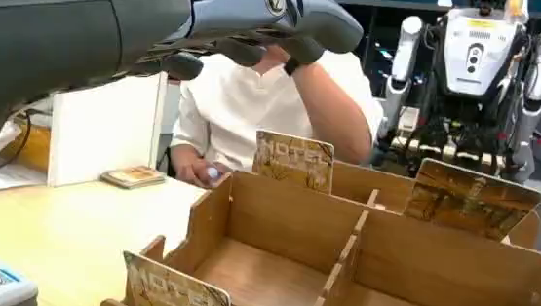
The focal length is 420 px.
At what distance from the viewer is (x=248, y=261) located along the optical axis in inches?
11.25

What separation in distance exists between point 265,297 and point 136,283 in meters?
0.096

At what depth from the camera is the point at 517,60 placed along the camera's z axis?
67.44 inches

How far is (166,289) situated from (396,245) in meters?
0.143

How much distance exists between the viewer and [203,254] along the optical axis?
0.280 metres

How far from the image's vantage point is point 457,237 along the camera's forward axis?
9.25 inches

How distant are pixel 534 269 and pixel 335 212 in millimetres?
110

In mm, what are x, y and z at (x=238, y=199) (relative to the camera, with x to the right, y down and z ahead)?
(-23, 33, 299)

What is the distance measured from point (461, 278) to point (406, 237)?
0.037 m

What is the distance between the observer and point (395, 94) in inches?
75.43

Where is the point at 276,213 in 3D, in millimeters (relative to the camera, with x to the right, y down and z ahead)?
(4, 42, 287)

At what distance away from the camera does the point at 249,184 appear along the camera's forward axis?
0.959 feet

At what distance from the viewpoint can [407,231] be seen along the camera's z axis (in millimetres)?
247

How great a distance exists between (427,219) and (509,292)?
2.24 inches

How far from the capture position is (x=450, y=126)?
190.7cm

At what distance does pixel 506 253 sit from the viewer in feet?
0.744

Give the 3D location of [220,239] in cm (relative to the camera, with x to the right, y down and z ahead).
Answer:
(-3.7, 6.3, 30.4)

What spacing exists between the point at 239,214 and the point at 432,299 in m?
0.136
